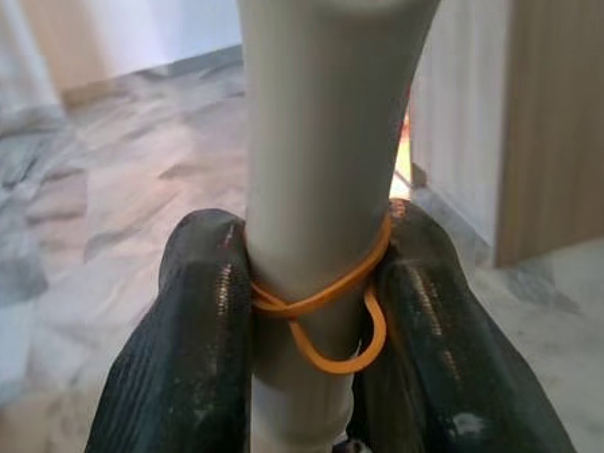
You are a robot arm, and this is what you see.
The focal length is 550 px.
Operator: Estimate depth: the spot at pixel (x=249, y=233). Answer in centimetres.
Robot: 7.7 centimetres
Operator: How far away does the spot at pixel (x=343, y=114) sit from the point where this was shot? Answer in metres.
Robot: 0.064 metres
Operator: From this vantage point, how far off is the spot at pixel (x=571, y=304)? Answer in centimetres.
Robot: 111.0 centimetres
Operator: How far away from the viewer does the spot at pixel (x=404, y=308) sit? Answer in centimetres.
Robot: 7.0 centimetres
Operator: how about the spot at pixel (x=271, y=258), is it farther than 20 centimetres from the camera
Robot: No
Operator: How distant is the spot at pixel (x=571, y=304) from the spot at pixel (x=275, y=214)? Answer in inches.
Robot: 46.2 inches
